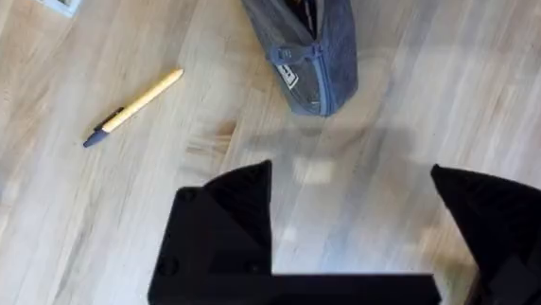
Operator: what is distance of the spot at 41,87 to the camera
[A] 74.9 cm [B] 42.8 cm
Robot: [B] 42.8 cm
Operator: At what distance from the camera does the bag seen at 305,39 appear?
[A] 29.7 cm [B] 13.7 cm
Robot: [A] 29.7 cm
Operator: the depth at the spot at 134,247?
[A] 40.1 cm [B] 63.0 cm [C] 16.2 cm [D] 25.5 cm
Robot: [A] 40.1 cm
